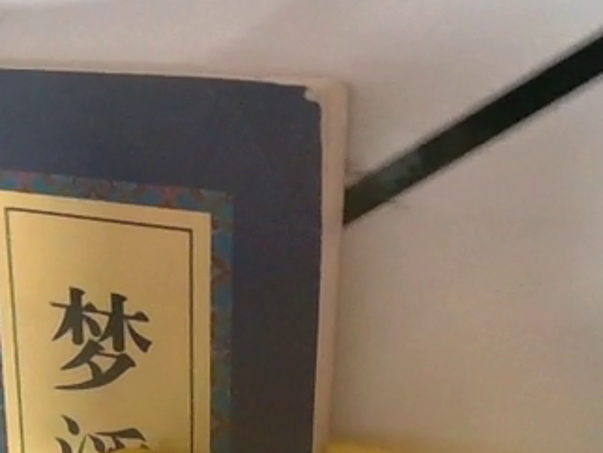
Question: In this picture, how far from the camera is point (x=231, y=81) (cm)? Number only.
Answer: 7.8

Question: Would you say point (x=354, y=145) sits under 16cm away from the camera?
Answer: yes

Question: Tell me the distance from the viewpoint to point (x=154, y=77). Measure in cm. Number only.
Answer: 8.0

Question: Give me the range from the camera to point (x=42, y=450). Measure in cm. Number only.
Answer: 9.7

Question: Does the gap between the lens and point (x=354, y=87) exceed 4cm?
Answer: yes

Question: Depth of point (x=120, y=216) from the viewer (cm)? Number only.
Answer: 8.5

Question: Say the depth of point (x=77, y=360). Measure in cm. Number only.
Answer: 9.2

